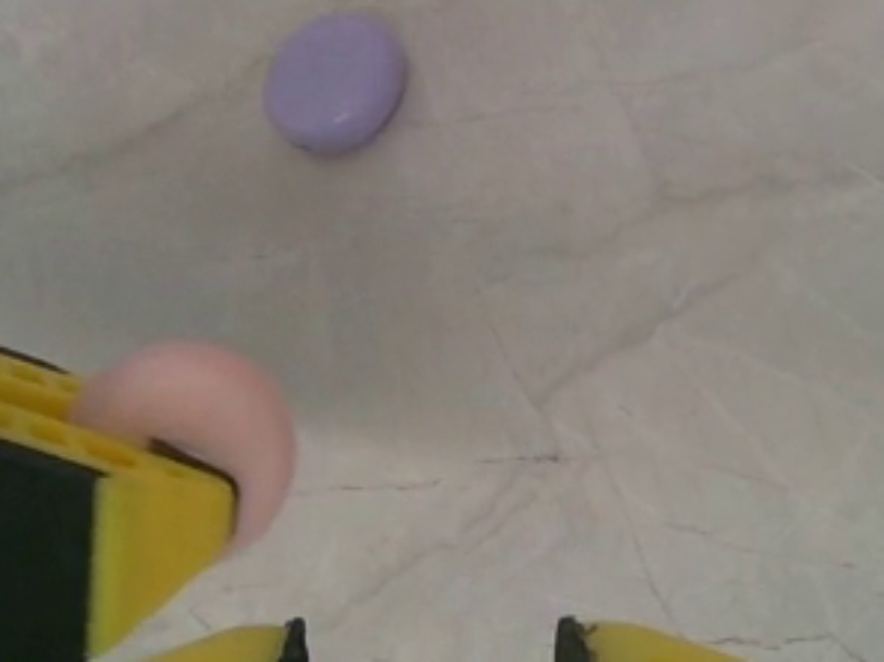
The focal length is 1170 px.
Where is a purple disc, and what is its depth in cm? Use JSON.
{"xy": [336, 84], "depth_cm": 38.8}
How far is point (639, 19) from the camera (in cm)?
36.6
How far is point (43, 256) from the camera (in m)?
0.438
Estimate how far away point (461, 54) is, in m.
0.392
